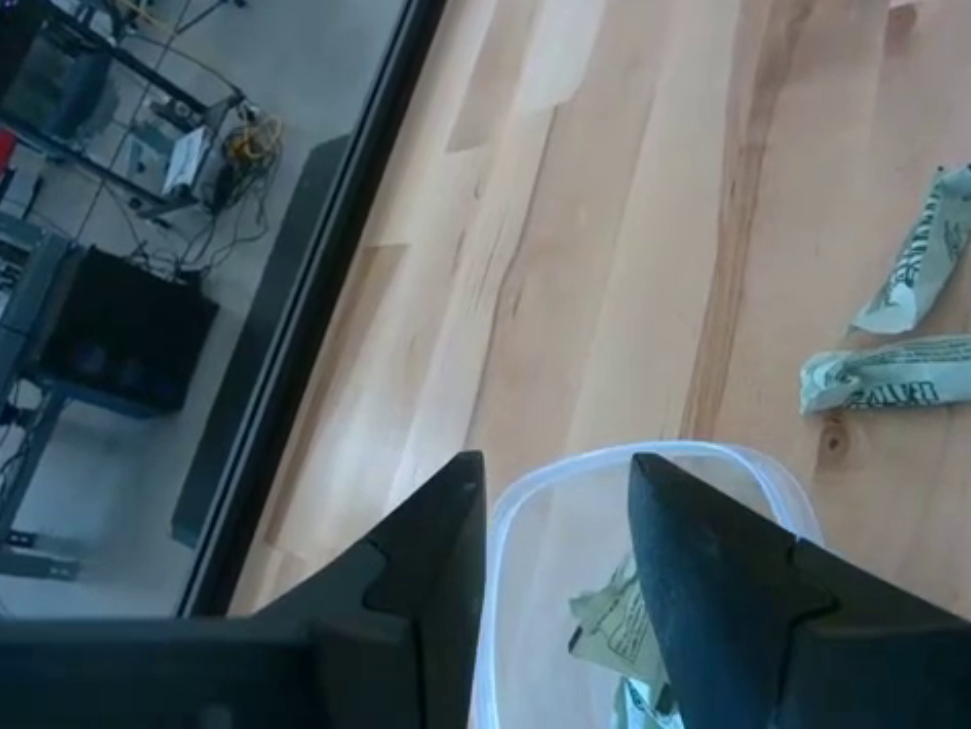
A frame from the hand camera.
Q1. Move the end effector until it points at the packet at x=937, y=239 — how far in each direction, sideways and vertical in mm? Roughly is fine. Use signs: + is right and down.
A1. [+108, -27]

Q2. camera to the packet at x=937, y=239 distance pls
Measure in mm. Roughly is fine.
A2. 177

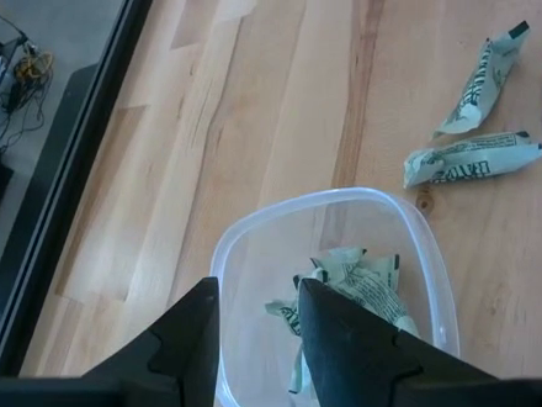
Q3. Move the end effector until it points at the green packet at x=484, y=156 — how far in each direction, sideways and vertical in mm? Roughly is fine. Positive means right and down.
A3. [+100, -26]

Q4. camera to the green packet at x=484, y=156 distance pls
Measure in mm. Roughly is fine.
A4. 167

